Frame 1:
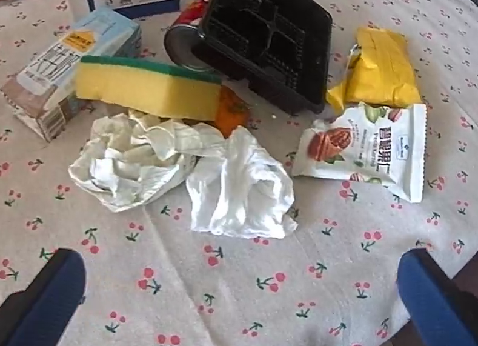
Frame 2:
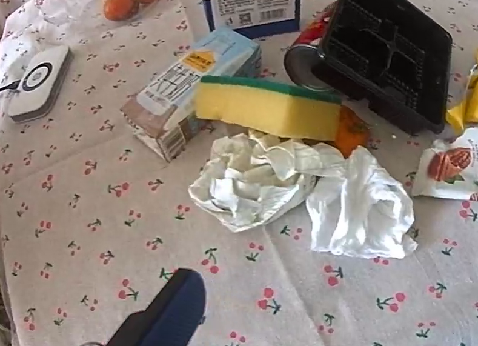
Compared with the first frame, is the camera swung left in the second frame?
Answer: Yes.
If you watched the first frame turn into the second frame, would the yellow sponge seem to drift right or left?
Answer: Right.
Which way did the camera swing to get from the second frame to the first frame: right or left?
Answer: Right.
